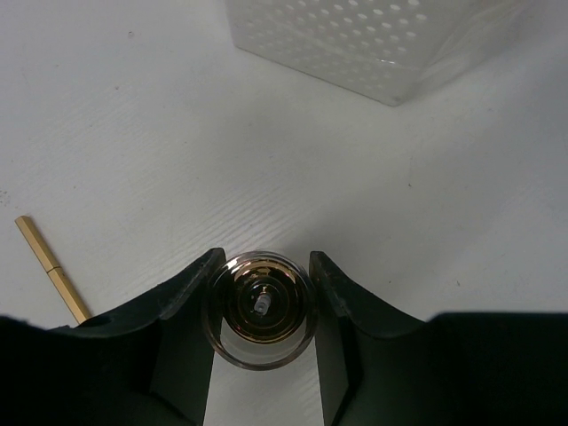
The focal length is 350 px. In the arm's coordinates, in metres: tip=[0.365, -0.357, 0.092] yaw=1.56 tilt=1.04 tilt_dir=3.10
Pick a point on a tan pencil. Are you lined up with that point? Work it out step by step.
Tan pencil: pixel (24, 222)
Spot straight below the gripper: (267, 258)
Offset right in the picture ≈ -0.152 m
Offset up in the picture ≈ 0.024 m
Picture right, in the arm's axes = (cos(yaw), sin(yaw)) = (cos(1.56), sin(1.56)) = (0.011, 1.000)
Picture up, in the arm's axes = (-sin(yaw), cos(yaw)) = (-1.000, 0.011)
Move = offset right * picture right + offset up * picture up = -0.152 * (0.011, 1.000) + 0.024 * (-1.000, 0.011) = (-0.026, -0.152) m
Target = tip + move = (0.365, -0.357) + (-0.026, -0.152) = (0.339, -0.509) m
Length of the move = sqrt((-0.026)^2 + (-0.152)^2) = 0.154 m
Lined up (within 0.02 m)? 0.154 >= 0.02, so no
